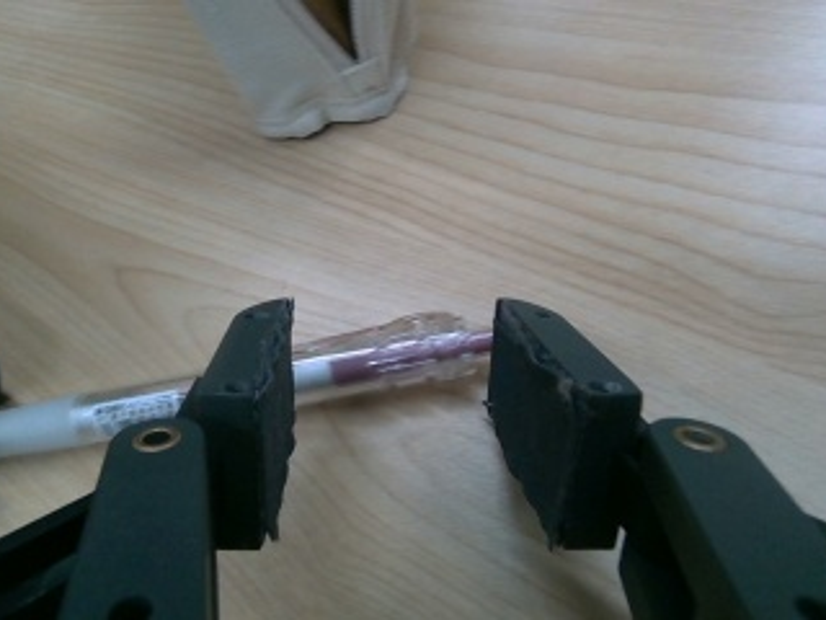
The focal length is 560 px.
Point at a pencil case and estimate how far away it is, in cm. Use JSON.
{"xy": [313, 55], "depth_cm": 14.6}
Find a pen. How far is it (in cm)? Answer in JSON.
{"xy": [419, 350], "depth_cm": 11.0}
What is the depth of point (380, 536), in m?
0.10
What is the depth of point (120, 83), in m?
0.22
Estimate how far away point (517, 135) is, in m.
0.15
